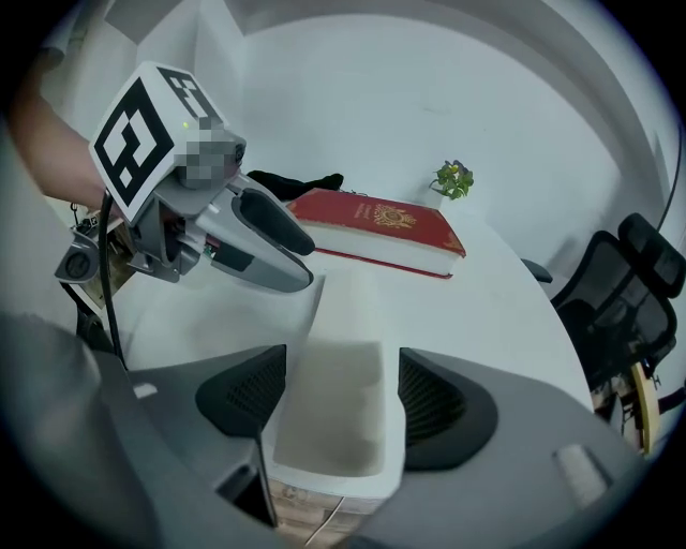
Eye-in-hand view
closer one (the point at (x=373, y=214), the point at (x=208, y=268)) = the point at (x=208, y=268)
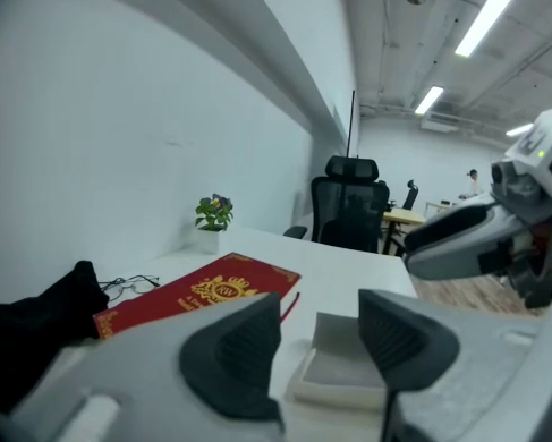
closer one (the point at (x=256, y=79), the point at (x=366, y=255)) = the point at (x=366, y=255)
